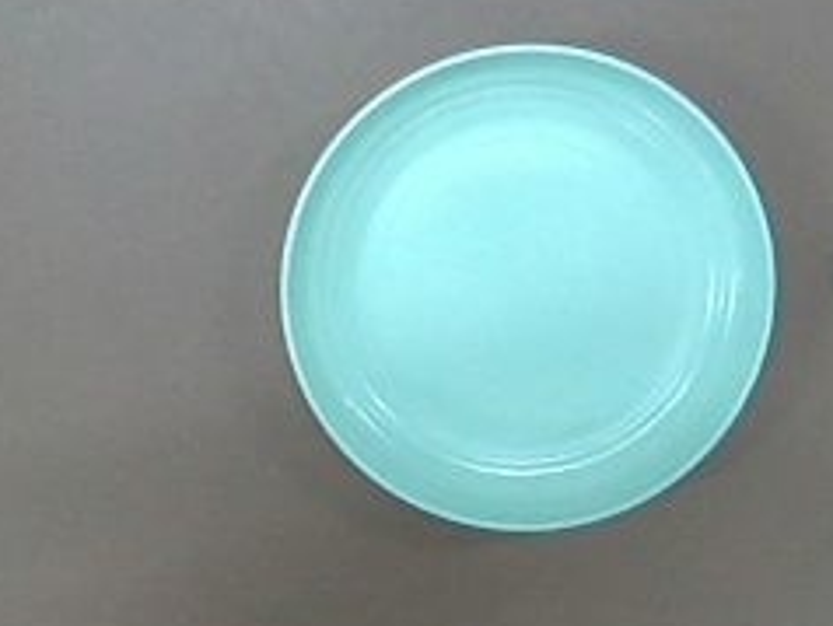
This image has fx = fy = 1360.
1. how wide would u say the green plate is
Report lengths in cm.
The green plate has a width of 19.7 cm.
2. Depth to the green plate, please. Report lengths in cm.
Looking through the camera, the green plate is about 56.1 cm away.
